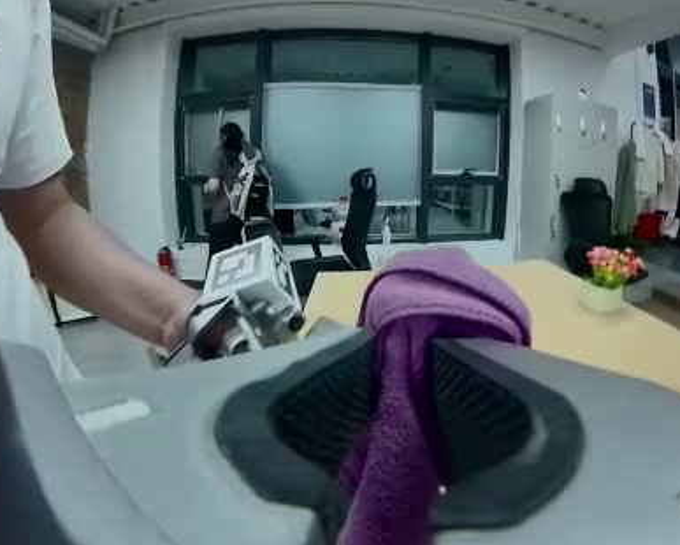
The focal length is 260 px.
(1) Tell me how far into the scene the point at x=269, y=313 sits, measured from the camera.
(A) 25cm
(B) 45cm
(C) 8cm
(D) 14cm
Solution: (A) 25cm
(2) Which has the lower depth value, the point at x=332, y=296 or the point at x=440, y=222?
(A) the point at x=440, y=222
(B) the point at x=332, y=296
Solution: (B) the point at x=332, y=296
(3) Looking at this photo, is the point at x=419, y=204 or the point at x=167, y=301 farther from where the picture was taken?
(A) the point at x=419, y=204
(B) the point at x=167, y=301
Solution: (A) the point at x=419, y=204
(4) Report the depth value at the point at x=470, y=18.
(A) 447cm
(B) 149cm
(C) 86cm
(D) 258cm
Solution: (B) 149cm
